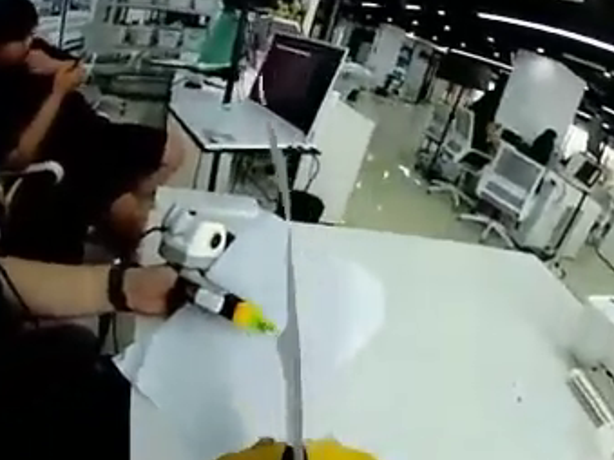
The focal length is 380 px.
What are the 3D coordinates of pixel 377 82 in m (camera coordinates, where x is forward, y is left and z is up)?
(5.603, -1.105, 2.323)

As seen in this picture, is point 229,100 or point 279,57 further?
point 229,100

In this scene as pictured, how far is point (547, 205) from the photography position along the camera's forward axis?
9.863 ft

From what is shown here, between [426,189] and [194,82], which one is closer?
[194,82]

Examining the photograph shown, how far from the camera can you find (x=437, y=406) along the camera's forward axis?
481 mm

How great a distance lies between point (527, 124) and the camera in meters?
5.218

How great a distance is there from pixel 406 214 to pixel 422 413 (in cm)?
300.2

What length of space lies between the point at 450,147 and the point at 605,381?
3.399 meters

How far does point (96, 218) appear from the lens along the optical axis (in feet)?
3.923

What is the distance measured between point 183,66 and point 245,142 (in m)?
0.940

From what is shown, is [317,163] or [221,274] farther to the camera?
[317,163]

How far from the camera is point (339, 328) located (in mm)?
447

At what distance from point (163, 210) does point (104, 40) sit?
4.345 metres

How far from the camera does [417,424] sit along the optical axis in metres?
0.445

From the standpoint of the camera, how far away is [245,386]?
0.434 m

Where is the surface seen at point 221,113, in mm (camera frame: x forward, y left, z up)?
(949, 218, 308)

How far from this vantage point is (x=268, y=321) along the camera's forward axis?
0.442 m
